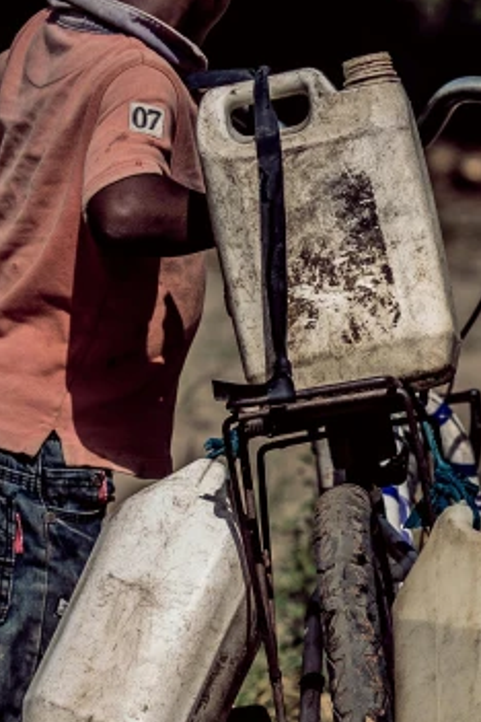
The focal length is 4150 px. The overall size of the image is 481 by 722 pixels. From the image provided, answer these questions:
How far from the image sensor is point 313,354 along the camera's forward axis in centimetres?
541

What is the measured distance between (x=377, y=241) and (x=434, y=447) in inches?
31.4

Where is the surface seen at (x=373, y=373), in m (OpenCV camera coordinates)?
(0.17, 0.02, 5.39)

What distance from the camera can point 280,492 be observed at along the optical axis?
29.5 feet

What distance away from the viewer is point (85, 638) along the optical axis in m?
5.37

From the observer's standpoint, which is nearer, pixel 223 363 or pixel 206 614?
pixel 206 614

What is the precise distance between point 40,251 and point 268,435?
16.6 inches

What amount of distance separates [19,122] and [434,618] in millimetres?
987

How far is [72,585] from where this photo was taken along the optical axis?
588 centimetres

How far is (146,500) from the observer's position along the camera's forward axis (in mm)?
5528

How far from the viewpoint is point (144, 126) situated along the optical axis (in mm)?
5522

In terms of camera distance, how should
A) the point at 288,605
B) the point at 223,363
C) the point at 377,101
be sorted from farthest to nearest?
the point at 223,363
the point at 288,605
the point at 377,101

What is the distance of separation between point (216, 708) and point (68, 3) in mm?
1062

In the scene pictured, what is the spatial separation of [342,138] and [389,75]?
0.12 meters

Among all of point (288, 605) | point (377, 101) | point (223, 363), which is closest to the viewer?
point (377, 101)

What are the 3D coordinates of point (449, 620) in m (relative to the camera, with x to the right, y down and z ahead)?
(0.27, 0.33, 5.31)

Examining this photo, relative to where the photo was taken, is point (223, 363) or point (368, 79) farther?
point (223, 363)

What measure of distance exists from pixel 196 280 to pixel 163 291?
0.51 ft

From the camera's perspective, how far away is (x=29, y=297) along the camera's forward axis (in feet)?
19.0

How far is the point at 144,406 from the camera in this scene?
5960 mm

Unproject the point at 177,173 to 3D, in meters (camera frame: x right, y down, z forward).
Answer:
(-0.09, -0.25, 5.66)

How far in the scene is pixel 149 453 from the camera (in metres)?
5.94
